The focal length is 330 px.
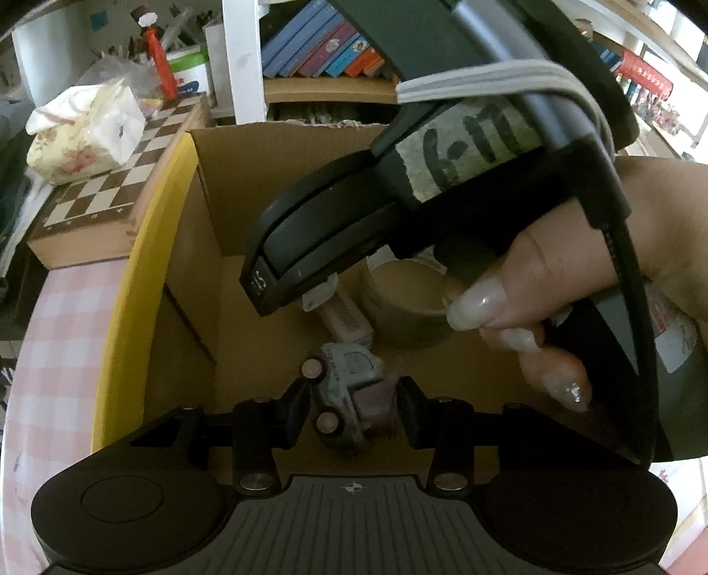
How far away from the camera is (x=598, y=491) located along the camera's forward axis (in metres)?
0.046

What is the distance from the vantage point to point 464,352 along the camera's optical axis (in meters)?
0.228

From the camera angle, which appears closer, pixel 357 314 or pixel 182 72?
pixel 357 314

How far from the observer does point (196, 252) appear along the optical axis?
0.602 ft

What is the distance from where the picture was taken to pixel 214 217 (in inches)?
8.68

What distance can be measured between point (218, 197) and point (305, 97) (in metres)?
0.281

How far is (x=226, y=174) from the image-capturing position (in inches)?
7.63

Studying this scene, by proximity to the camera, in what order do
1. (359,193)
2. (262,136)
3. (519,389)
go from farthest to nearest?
(519,389) > (262,136) > (359,193)

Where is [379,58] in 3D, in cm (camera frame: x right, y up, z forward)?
(3.7, 37.1, 39.4)

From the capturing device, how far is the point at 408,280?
0.834 ft

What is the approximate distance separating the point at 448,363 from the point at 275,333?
4.88 inches

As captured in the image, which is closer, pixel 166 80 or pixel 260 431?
pixel 260 431

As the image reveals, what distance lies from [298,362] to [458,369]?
111mm

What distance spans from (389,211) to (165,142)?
349mm

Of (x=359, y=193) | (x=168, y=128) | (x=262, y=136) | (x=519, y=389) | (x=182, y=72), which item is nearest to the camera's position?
(x=359, y=193)

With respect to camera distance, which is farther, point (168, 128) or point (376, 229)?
point (168, 128)

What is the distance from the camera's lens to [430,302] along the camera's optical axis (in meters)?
0.246

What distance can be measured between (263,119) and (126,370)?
412 mm

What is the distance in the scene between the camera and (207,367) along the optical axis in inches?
7.56

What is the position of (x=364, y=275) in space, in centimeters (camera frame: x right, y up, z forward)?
(0.6, 1.9, 21.4)

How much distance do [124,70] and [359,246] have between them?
51.3 centimetres

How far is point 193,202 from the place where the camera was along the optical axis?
0.578ft

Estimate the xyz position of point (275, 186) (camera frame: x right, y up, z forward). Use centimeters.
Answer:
(-5.4, 8.1, 21.1)
